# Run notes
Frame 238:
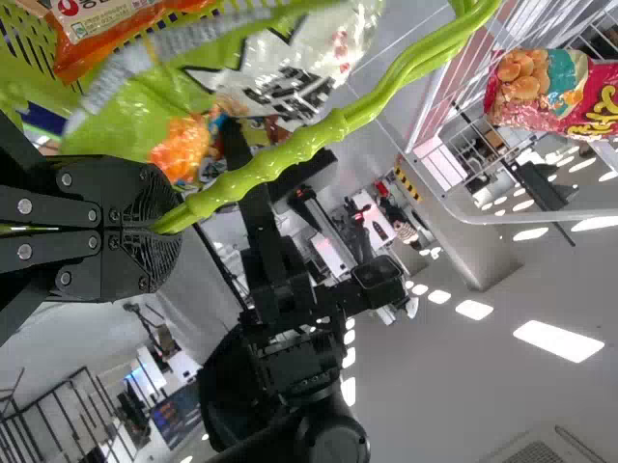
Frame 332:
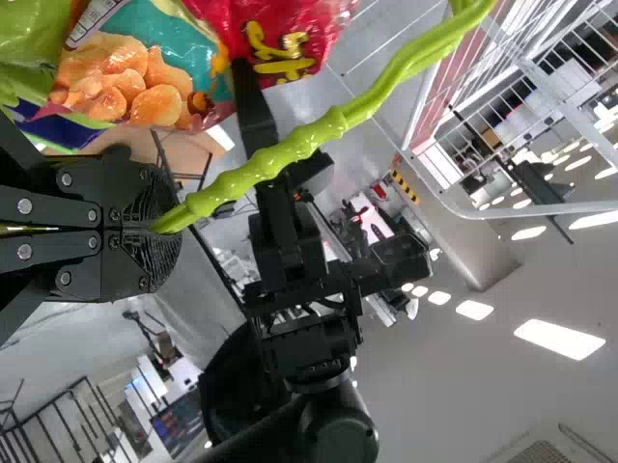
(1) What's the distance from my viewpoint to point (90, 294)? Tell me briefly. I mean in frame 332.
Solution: Point (90, 294) has a depth from the camera of 139 mm.
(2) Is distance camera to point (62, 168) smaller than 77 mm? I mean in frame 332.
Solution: No
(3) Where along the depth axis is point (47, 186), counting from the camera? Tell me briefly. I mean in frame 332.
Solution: Seen from the camera, point (47, 186) lies at a depth of 124 mm.
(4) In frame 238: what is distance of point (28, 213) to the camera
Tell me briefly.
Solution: The depth of point (28, 213) is 106 mm.
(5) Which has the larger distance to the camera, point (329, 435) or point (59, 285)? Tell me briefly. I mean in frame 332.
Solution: Between point (59, 285) and point (329, 435), the one that lies farther from the camera is point (329, 435).
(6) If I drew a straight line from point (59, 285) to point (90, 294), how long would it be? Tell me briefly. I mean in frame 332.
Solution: The segment joining point (59, 285) and point (90, 294) has a length of 15 mm.
